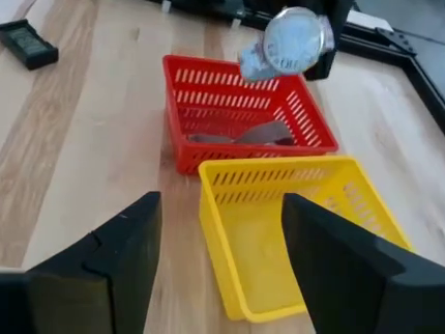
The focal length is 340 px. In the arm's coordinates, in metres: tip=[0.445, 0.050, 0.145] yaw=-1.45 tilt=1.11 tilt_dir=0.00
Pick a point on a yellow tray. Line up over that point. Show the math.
Yellow tray: pixel (261, 243)
Going straight down, the gripper lands at: (147, 331)
Offset right in the image ≈ 0.091 m
Offset up in the image ≈ 0.074 m
Image right, in the arm's axes = (cos(yaw), sin(yaw)) = (cos(-1.45), sin(-1.45)) = (0.121, -0.993)
Image up, in the arm's axes = (-sin(yaw), cos(yaw)) = (0.993, 0.121)
Move = offset right * image right + offset up * image up = 0.091 * (0.121, -0.993) + 0.074 * (0.993, 0.121) = (0.084, -0.081) m
Target = tip + move = (0.445, 0.050) + (0.084, -0.081) = (0.529, -0.031) m
Length of the move = sqrt(0.084^2 + (-0.081)^2) = 0.117 m
Lined up before the move (within 0.02 m)? 0.117 >= 0.02, so no
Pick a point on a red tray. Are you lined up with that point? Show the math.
Red tray: pixel (248, 116)
Going straight down, the gripper lands at: (147, 331)
Offset right in the image ≈ 0.094 m
Offset up in the image ≈ 0.227 m
Image right, in the arm's axes = (cos(yaw), sin(yaw)) = (cos(-1.45), sin(-1.45)) = (0.121, -0.993)
Image up, in the arm's axes = (-sin(yaw), cos(yaw)) = (0.993, 0.121)
Move = offset right * image right + offset up * image up = 0.094 * (0.121, -0.993) + 0.227 * (0.993, 0.121) = (0.237, -0.066) m
Target = tip + move = (0.445, 0.050) + (0.237, -0.066) = (0.682, -0.016) m
Length of the move = sqrt(0.237^2 + (-0.066)^2) = 0.246 m
Lined up (within 0.02 m)? 0.246 >= 0.02, so no
